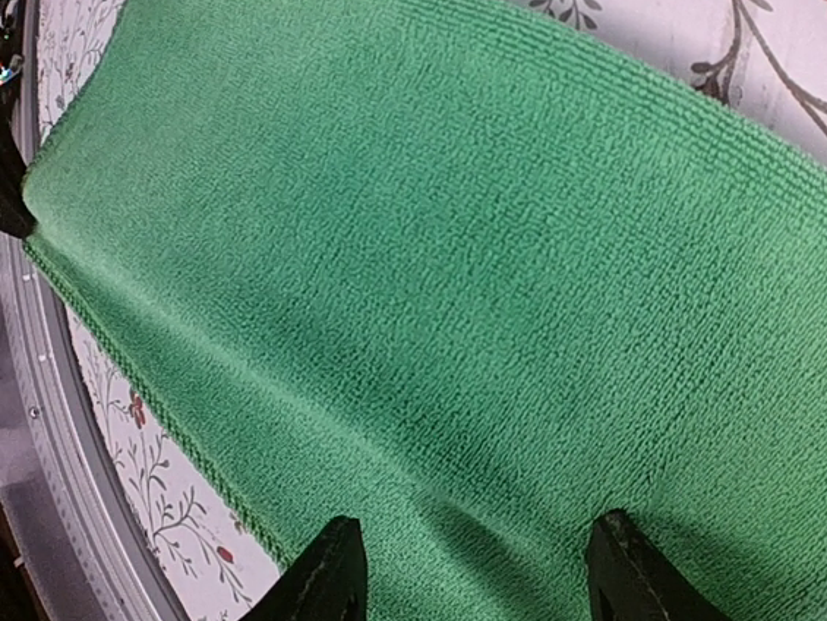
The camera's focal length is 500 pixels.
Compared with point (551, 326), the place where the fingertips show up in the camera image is lower.
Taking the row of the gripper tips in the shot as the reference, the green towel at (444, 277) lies above it.
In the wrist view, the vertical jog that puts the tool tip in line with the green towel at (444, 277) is 45 mm up.
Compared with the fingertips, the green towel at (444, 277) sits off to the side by 7 mm to the left.
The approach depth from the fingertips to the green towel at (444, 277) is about 30 mm.
